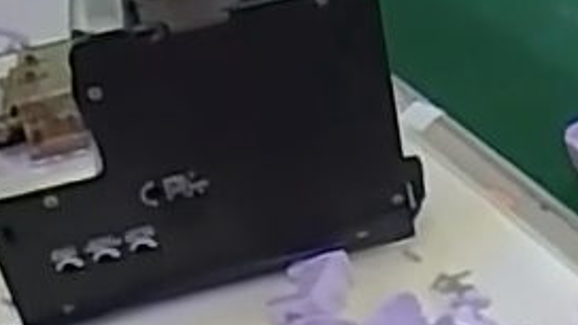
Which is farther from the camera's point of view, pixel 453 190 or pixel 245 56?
pixel 453 190

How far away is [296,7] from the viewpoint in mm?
501

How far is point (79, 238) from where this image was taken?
0.552 metres

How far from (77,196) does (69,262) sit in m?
0.034

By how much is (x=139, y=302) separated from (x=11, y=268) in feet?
0.191

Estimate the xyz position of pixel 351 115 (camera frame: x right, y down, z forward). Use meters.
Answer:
(0.028, -0.021, 0.547)

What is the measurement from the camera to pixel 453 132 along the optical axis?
0.666 m

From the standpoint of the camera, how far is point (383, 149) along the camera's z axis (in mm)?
560

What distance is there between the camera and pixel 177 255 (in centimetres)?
56.4

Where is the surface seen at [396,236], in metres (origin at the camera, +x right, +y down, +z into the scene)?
(0.050, 0.034, 0.575)

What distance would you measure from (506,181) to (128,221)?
7.48 inches

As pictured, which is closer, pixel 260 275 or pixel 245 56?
pixel 245 56

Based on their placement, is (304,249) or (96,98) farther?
(304,249)

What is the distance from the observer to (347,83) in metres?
0.536

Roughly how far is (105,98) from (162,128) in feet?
0.090

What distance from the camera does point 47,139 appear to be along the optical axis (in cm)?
55.8

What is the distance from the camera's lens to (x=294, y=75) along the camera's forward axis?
52.5cm

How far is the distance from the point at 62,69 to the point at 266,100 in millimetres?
94

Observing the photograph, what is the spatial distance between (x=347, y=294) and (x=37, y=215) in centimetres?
13.8

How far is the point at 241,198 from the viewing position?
1.806 feet

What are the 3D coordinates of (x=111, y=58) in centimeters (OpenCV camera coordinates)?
(-7.1, -4.2, 50.8)
